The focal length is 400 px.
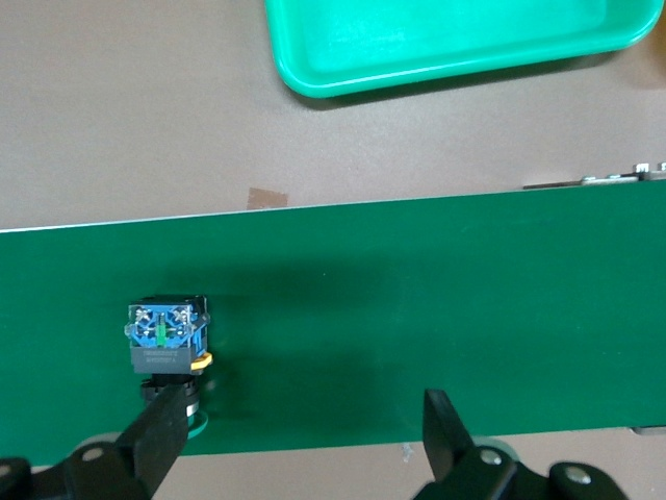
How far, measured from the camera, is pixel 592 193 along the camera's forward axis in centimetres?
22.6

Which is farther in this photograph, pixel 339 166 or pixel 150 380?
pixel 339 166

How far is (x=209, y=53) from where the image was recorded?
286 mm

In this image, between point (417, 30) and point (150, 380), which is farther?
point (417, 30)

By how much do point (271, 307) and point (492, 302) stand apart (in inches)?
5.10

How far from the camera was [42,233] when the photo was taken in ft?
0.75

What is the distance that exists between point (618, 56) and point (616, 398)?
23.3cm

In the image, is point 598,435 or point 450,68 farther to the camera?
point 598,435

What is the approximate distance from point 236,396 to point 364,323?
89mm

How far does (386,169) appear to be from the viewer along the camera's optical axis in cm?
29.5

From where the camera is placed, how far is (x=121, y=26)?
284 mm

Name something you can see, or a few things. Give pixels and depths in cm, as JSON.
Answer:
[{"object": "green button", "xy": [168, 345], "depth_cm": 21.2}]

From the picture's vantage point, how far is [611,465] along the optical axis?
0.33m

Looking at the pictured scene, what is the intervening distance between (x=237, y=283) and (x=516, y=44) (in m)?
0.25

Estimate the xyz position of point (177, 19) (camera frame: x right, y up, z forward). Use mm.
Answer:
(-112, 165, 283)

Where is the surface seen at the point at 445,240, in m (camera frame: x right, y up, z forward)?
(0.063, 0.007, 0.230)

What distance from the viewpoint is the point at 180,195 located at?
29.9 centimetres

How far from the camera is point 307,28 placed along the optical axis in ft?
0.92
